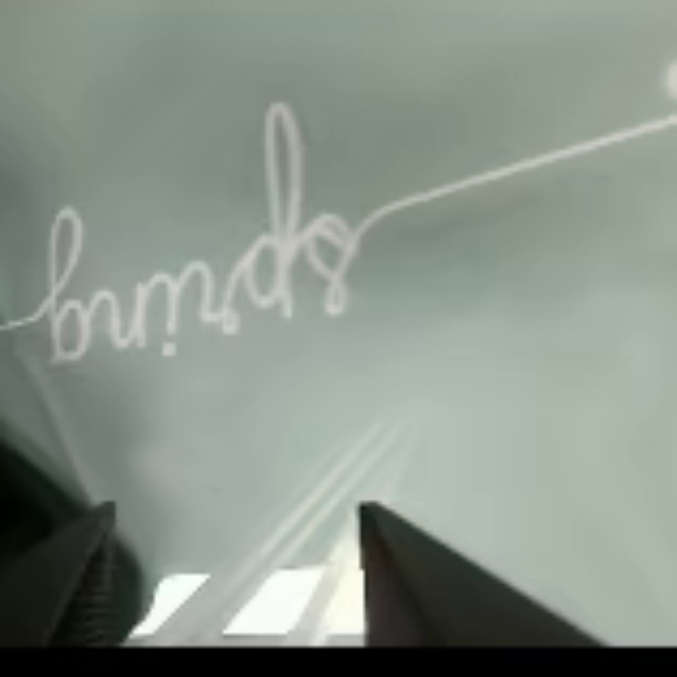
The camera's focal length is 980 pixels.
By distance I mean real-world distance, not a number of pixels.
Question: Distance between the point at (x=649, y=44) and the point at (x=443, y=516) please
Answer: Straight line: 11.3 cm.

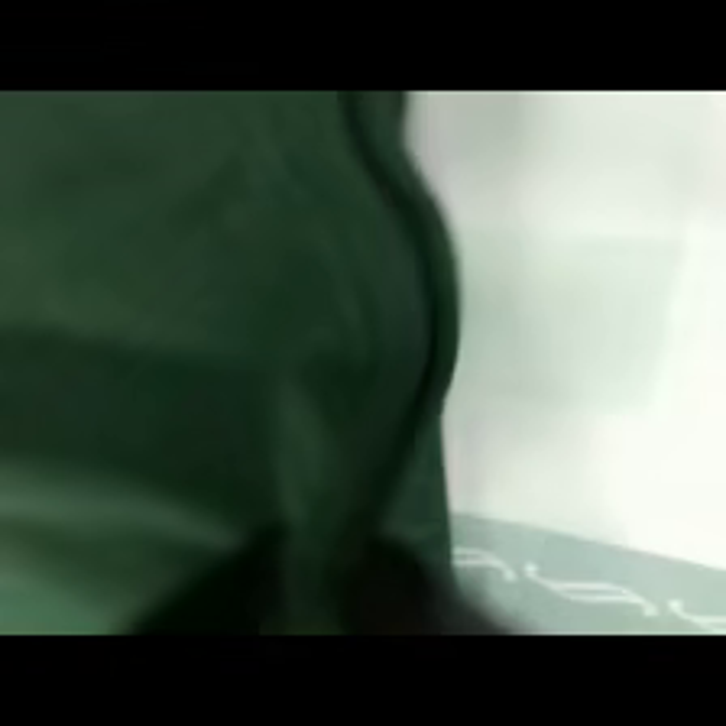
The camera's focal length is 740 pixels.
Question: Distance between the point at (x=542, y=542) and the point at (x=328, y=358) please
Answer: Straight line: 8.4 cm.

